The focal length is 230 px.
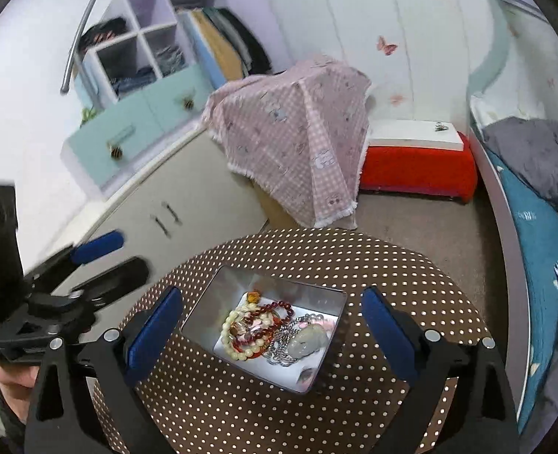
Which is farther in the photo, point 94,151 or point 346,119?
point 346,119

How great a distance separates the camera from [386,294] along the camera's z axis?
22.9cm

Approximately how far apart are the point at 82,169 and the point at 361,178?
1.386 m

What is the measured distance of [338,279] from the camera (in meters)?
0.267

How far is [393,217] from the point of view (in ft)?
3.902

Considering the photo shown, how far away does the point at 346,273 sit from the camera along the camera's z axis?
0.879 feet

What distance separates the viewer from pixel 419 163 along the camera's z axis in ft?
3.384

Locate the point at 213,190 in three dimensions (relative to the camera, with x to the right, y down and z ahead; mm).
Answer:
(-296, -163, 997)

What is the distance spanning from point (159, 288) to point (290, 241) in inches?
9.51

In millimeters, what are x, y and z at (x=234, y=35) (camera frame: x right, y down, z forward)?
(-237, -1066, 927)

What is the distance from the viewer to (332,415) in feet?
0.517

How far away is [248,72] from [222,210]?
2.603ft

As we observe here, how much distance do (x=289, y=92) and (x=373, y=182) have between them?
30.63 inches

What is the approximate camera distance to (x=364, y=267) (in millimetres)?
266

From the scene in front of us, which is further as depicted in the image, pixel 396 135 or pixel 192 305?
pixel 396 135

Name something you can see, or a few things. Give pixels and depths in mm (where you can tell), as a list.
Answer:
- silver chain (283, 354)
- red bead bracelet (268, 317)
- pale jade pendant (307, 341): 220 mm

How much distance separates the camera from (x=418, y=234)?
105.3 centimetres

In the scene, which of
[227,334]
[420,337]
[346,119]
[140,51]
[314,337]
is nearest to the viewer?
[420,337]
